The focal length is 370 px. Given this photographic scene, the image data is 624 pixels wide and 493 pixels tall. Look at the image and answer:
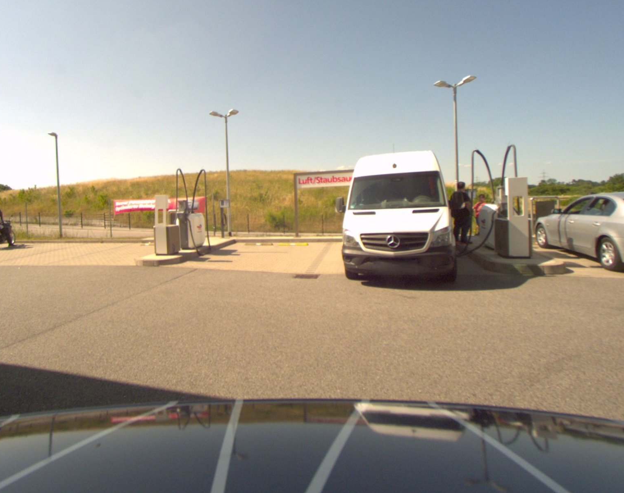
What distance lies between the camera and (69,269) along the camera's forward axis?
9.41 meters

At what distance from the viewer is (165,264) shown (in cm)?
909

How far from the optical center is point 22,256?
12.1 metres

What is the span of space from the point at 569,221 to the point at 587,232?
1.18 metres

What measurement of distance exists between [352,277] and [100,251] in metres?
10.3

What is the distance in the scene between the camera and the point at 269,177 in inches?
1958

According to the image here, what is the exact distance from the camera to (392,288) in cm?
739

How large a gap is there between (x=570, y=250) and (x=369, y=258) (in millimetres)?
5737

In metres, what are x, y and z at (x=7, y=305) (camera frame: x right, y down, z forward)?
(-5.44, 1.10, 5.87)

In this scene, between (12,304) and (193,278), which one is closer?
(12,304)

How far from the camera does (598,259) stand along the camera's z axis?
8591mm

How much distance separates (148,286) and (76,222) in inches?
1318

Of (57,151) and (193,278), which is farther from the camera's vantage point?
(57,151)

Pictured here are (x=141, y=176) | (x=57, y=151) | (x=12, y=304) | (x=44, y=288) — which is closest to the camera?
(x=12, y=304)

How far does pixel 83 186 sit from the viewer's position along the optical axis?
4859 cm

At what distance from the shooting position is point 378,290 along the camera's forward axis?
724 centimetres

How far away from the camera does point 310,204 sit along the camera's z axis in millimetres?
38255

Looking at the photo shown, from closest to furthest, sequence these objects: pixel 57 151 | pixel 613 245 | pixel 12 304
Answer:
pixel 12 304, pixel 613 245, pixel 57 151

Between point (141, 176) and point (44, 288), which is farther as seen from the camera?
point (141, 176)

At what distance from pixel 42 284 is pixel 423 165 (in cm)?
866

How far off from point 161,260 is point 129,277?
1562 mm

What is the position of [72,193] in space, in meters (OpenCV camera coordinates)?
(-32.22, -6.90, 44.58)

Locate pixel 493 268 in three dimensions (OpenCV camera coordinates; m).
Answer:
(3.40, 0.38, 8.21)
